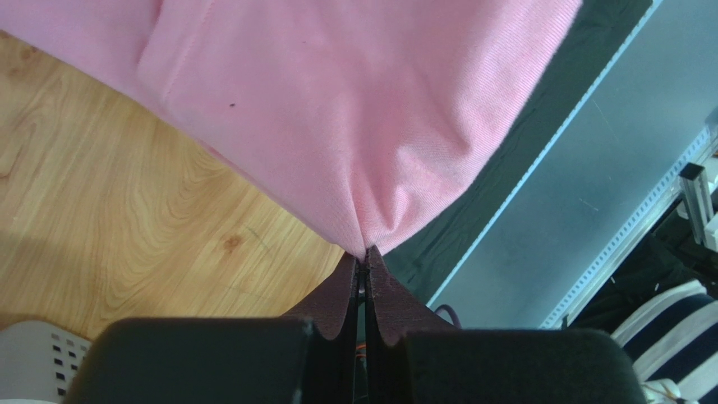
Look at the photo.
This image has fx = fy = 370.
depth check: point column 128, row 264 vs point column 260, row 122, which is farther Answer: point column 128, row 264
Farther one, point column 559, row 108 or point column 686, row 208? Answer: point column 686, row 208
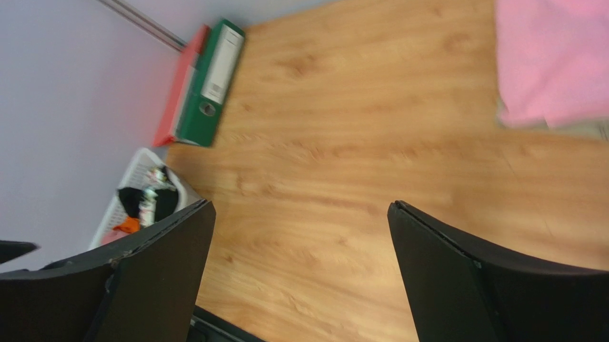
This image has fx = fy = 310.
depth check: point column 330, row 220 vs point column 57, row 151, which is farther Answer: point column 57, row 151
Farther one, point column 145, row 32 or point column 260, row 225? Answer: point column 145, row 32
